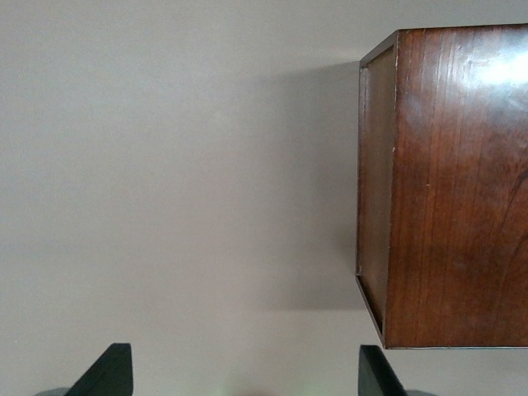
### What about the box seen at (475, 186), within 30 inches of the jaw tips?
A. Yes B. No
A

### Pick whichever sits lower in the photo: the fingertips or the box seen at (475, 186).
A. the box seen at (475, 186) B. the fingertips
B

